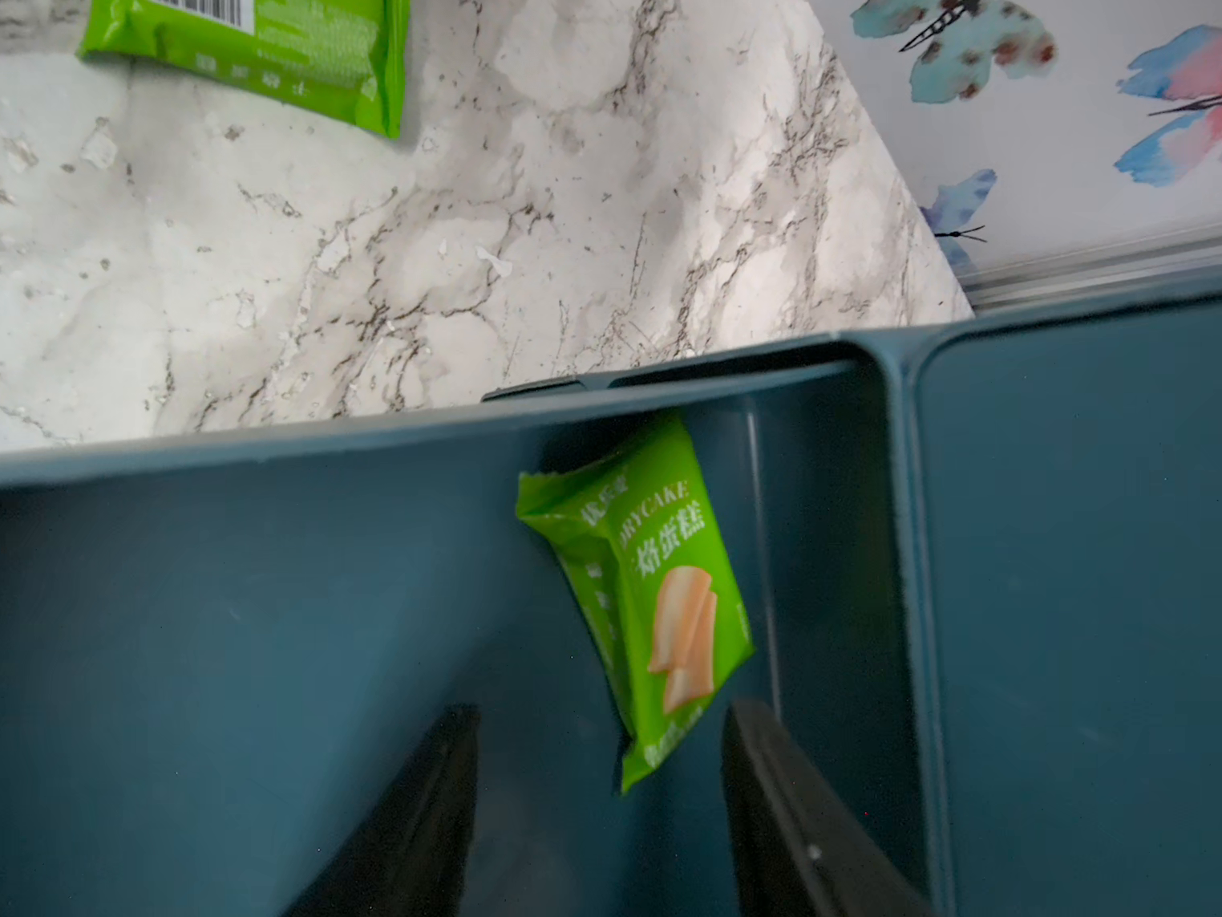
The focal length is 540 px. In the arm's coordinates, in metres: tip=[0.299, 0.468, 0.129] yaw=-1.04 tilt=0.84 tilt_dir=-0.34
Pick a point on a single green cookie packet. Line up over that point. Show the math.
Single green cookie packet: pixel (657, 598)
Where the gripper would land: (504, 686)
Error right in the image ≈ 0.028 m
Error up in the image ≈ 0.017 m
Image right, in the arm's axes = (cos(yaw), sin(yaw)) = (cos(-1.04), sin(-1.04)) = (0.506, -0.862)
Image up, in the arm's axes = (-sin(yaw), cos(yaw)) = (0.862, 0.506)
Move = error right × image right + error up × image up = 0.028 × (0.506, -0.862) + 0.017 × (0.862, 0.506) = (0.029, -0.016) m
Target = tip + move = (0.299, 0.468) + (0.029, -0.016) = (0.328, 0.452) m
Length of the move = √(0.029² + (-0.016)²) = 0.033 m
Already lined up (within 0.02 m)? 0.033 ≥ 0.02, so no
